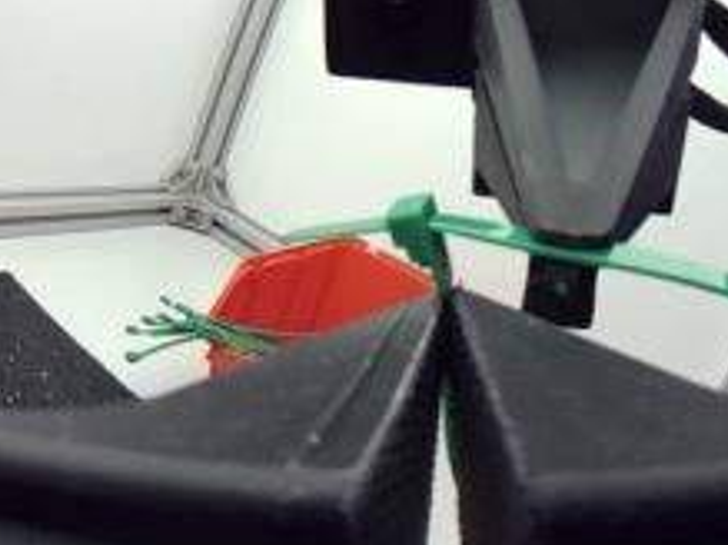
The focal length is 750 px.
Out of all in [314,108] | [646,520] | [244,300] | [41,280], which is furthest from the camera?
[314,108]

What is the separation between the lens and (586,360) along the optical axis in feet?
0.235

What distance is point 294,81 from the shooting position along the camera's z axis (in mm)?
937

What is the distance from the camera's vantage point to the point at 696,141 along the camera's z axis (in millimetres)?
718

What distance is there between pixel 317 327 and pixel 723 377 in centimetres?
44.0

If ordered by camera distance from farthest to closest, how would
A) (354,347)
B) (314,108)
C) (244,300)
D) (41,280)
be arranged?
(314,108) > (41,280) > (244,300) > (354,347)

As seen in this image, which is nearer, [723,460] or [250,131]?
[723,460]

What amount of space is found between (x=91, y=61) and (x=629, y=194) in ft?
2.583

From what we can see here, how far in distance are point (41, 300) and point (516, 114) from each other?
645 mm

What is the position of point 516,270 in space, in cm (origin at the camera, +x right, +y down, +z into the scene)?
(16.9, 0.0, 83.2)

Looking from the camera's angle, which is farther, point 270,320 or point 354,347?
point 270,320

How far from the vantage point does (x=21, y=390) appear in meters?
0.523

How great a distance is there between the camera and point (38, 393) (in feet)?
1.731

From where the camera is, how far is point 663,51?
11.9 cm

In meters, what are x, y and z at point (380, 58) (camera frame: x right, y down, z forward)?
(0.004, -0.058, 0.200)

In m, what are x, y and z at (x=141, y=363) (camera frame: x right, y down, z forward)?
(-0.196, 0.086, 0.647)

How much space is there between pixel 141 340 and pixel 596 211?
63.6cm

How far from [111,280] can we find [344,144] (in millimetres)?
332

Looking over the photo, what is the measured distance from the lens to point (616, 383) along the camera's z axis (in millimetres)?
63

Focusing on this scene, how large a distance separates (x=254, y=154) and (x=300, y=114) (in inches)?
3.54

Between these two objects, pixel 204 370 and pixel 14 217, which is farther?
pixel 14 217

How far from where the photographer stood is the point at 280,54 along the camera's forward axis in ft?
3.086

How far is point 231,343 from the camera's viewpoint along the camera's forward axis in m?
0.603
